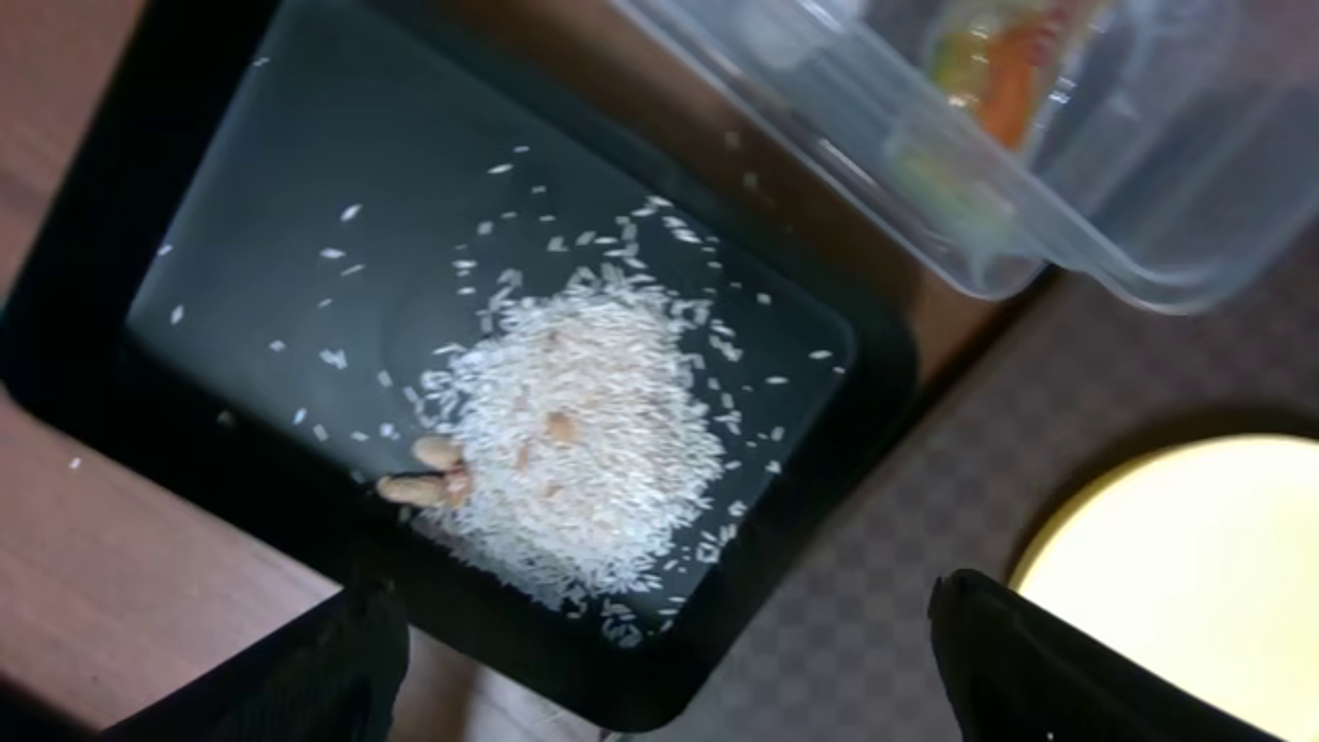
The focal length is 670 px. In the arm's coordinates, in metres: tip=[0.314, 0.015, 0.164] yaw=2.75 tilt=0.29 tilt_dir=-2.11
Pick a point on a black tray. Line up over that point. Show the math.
Black tray: pixel (367, 116)
Where the gripper would land: (642, 387)
Offset right in the picture ~ -0.101 m
Offset up in the picture ~ 0.100 m
Picture right, in the arm's axes = (cos(yaw), sin(yaw)) = (cos(2.75), sin(2.75)) = (-0.924, 0.382)
Picture up, in the arm's axes = (-sin(yaw), cos(yaw)) = (-0.382, -0.924)
Move = offset right * picture right + offset up * picture up = -0.101 * (-0.924, 0.382) + 0.100 * (-0.382, -0.924) = (0.055, -0.131) m
Goal = tip + move = (0.314, 0.015) + (0.055, -0.131) = (0.369, -0.116) m
Distance to move = sqrt(0.055**2 + (-0.131)**2) = 0.142 m
Lined up already (within 0.02 m)? 0.142 >= 0.02, so no
